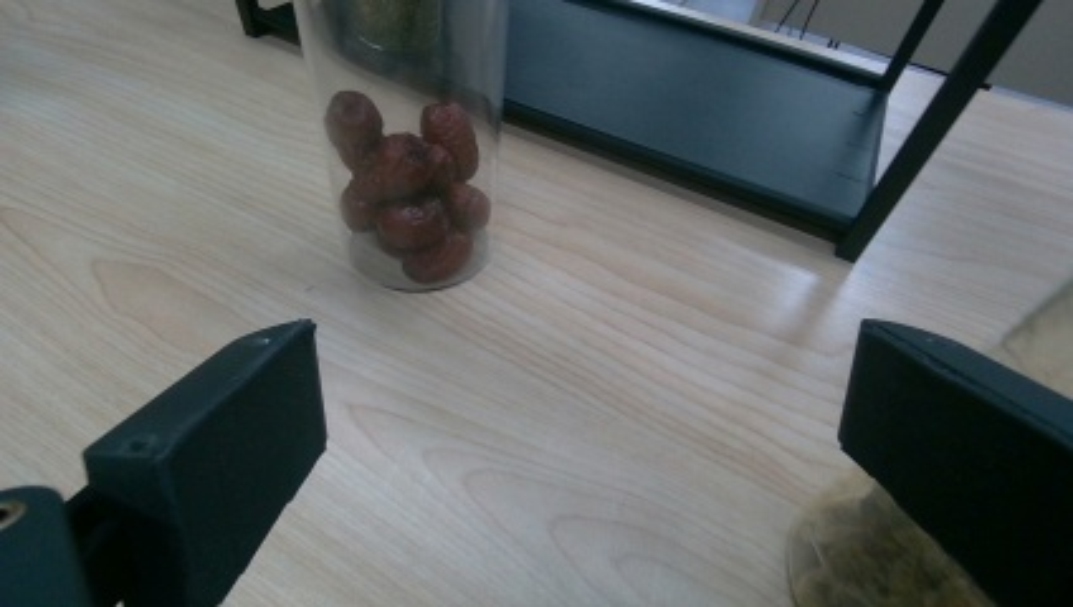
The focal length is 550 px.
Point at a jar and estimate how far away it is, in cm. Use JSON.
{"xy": [403, 56], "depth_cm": 16.2}
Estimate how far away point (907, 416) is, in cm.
7.9
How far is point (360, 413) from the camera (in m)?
0.182
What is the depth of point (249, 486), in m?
0.068
